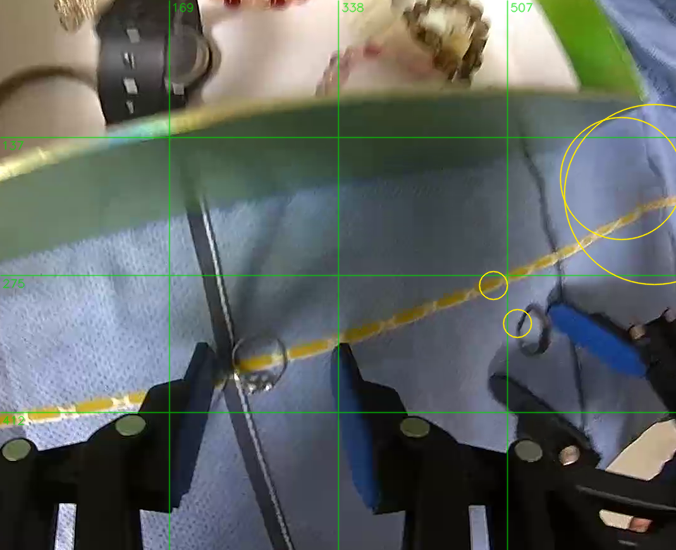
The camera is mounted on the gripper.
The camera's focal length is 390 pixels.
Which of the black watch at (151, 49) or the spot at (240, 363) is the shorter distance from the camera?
the black watch at (151, 49)

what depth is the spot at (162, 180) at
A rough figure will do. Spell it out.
eighty-two millimetres

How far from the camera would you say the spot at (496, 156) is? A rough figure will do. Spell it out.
one hundred sixty-two millimetres

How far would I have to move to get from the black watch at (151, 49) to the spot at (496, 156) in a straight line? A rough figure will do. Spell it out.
one hundred forty-seven millimetres

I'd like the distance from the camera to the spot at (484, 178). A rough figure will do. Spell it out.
one hundred sixty-eight millimetres

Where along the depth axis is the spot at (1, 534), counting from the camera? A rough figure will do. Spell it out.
thirty-six millimetres

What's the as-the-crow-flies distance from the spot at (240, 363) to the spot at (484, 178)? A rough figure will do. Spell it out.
one hundred thirty-two millimetres

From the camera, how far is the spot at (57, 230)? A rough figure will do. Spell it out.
ninety millimetres

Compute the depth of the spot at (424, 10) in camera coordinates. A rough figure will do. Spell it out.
one hundred sixty-one millimetres

